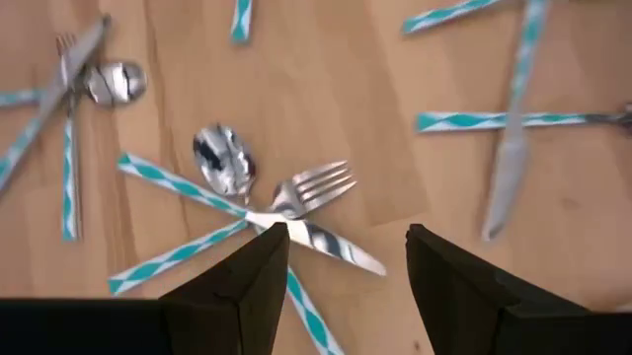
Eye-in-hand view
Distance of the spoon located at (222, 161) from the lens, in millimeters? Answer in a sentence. The range from the camera to the spoon located at (222, 161) is 245 millimeters.
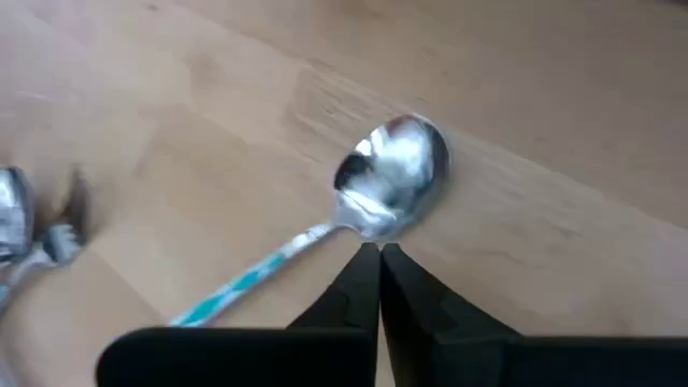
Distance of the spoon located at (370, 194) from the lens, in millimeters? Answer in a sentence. The range from the camera to the spoon located at (370, 194) is 136 millimeters.
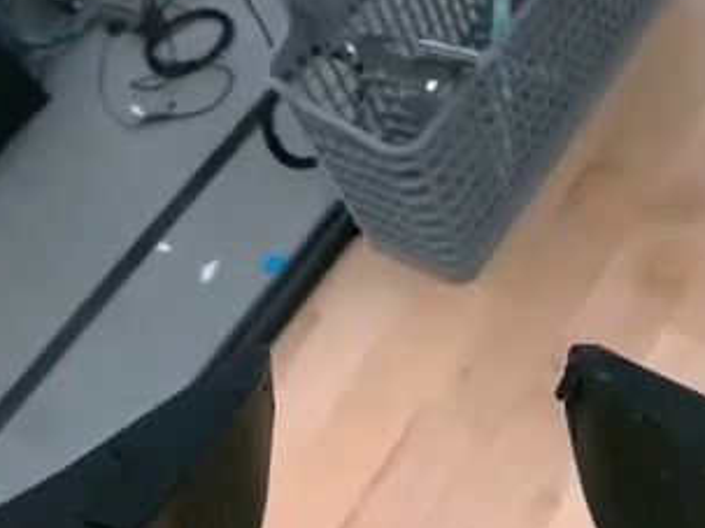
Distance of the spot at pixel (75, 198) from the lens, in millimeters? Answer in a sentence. The range from the camera to the spot at pixel (75, 198) is 2037 millimeters.
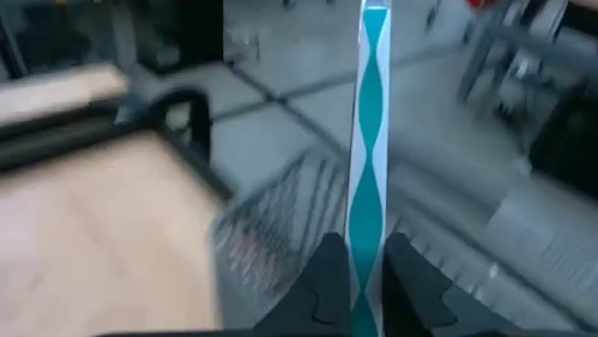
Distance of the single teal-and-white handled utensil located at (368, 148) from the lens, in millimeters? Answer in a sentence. The range from the camera to the single teal-and-white handled utensil located at (368, 148) is 102 millimeters.
